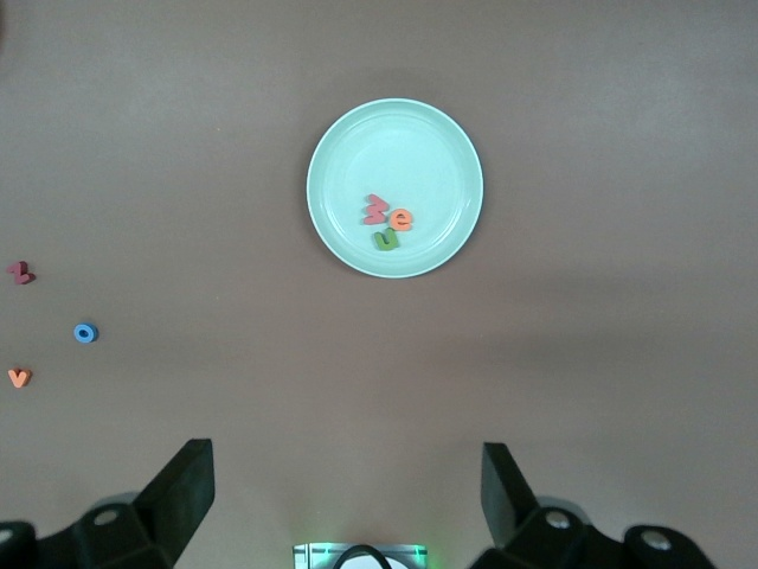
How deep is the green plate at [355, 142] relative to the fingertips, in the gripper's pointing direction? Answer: ~379 millimetres.
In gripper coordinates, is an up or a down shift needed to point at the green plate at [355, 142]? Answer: Up.
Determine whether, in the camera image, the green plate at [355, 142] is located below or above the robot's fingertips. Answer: Above.
